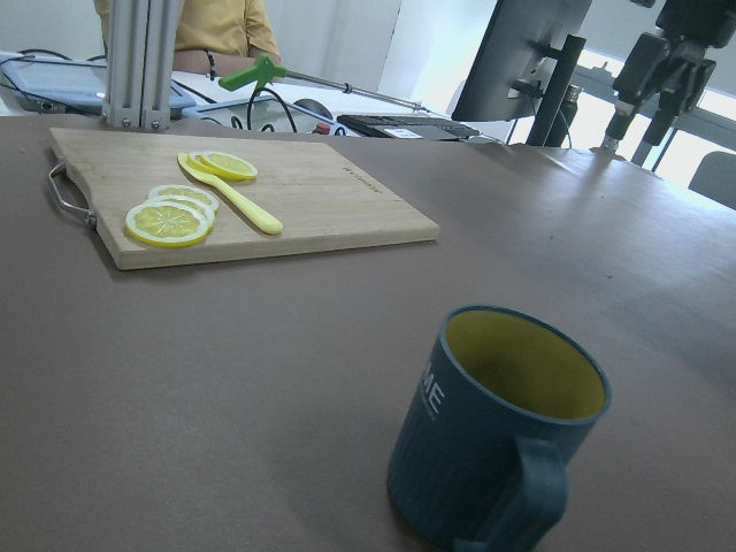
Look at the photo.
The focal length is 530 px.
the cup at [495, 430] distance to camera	215 mm
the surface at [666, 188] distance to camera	1207 mm
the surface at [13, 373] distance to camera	279 mm
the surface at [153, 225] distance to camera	398 mm
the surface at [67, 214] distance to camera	427 mm
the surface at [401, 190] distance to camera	699 mm
